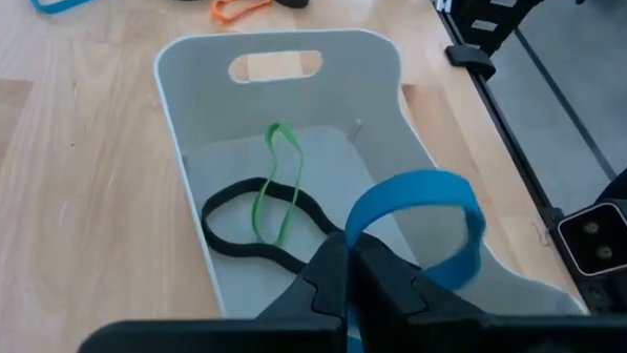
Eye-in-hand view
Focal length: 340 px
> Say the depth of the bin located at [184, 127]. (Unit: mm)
199 millimeters.
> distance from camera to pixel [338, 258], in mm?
Around 83 millimeters.
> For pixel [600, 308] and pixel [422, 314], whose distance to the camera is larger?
That would be pixel [600, 308].
